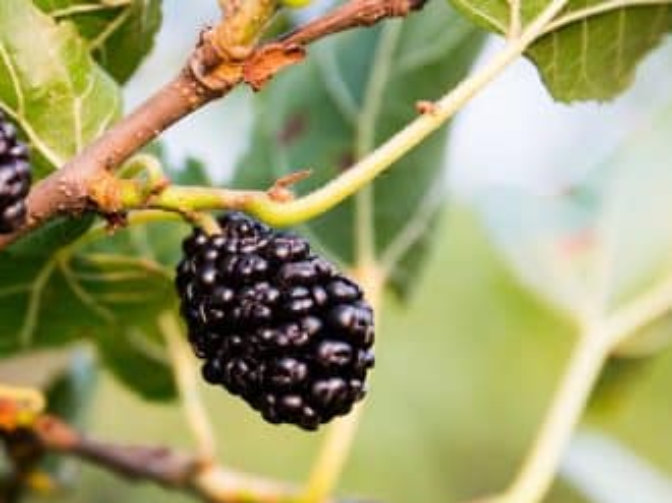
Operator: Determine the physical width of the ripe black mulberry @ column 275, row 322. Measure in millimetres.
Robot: about 17 millimetres
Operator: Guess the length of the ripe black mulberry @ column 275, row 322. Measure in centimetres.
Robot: about 2.4 centimetres
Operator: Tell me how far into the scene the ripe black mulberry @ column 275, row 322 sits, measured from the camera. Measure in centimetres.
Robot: about 24.8 centimetres
